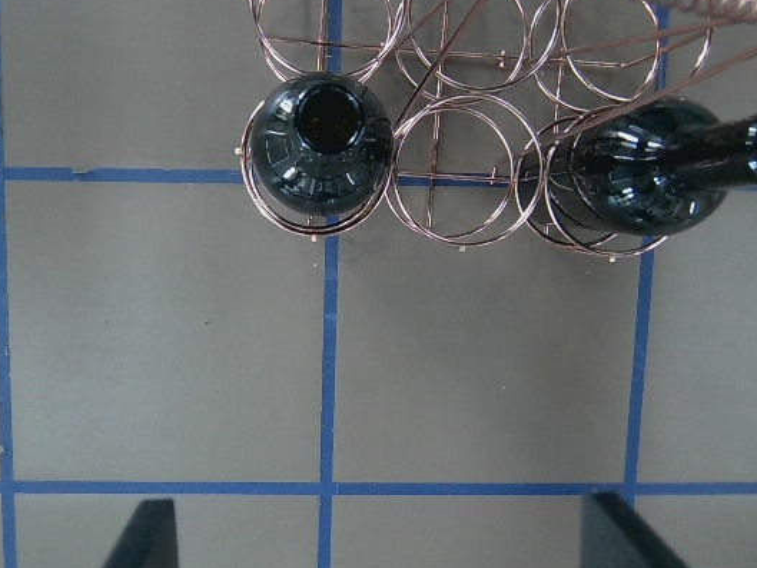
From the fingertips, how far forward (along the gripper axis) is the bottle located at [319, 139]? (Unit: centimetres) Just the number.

8.1

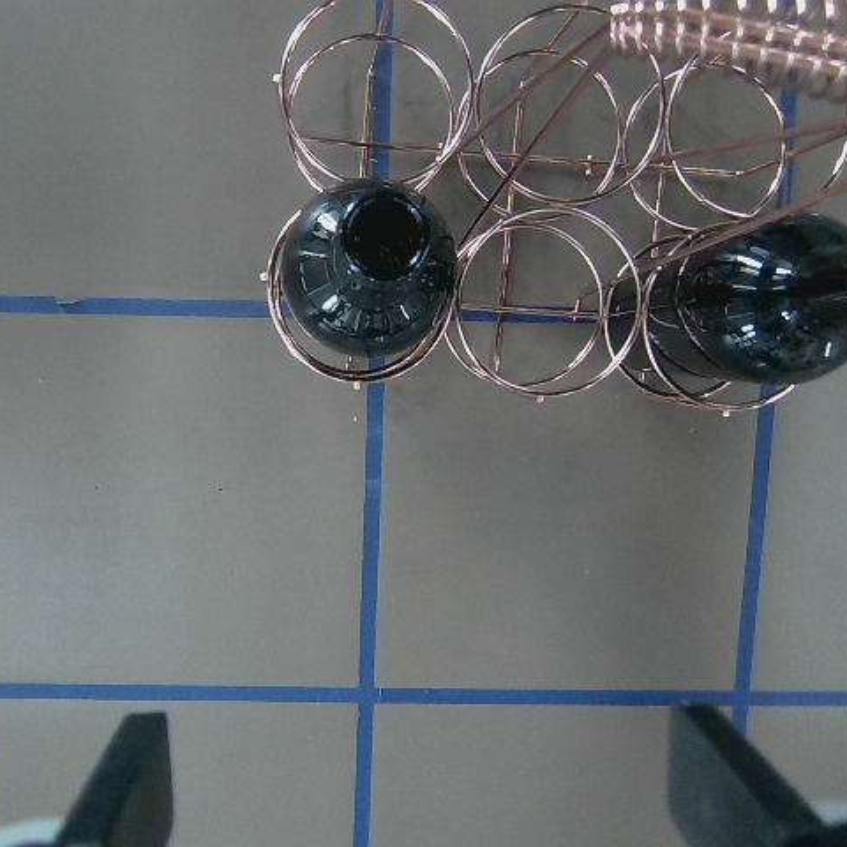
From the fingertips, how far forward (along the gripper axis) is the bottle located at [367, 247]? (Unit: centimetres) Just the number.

8.0

